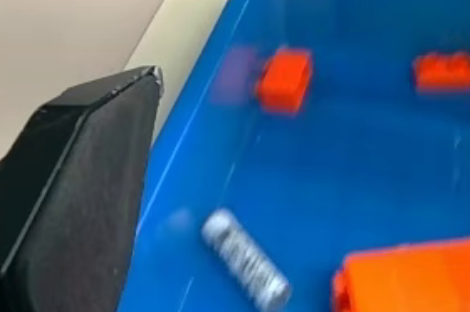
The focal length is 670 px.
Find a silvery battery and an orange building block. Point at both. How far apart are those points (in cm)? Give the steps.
Silvery battery: at (249, 264), depth ≈ 25.3 cm
Orange building block: at (405, 297), depth ≈ 22.5 cm
Offset across the image ≈ 5.6 cm
Depth offset = 25.3 − 22.5 = 2.8 cm
Distance = √(offset across the image² + depth offset²) = √(5.6² + 2.8²) = 6.3 cm
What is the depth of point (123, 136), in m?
0.086
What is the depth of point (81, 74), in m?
0.357
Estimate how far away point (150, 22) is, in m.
0.392
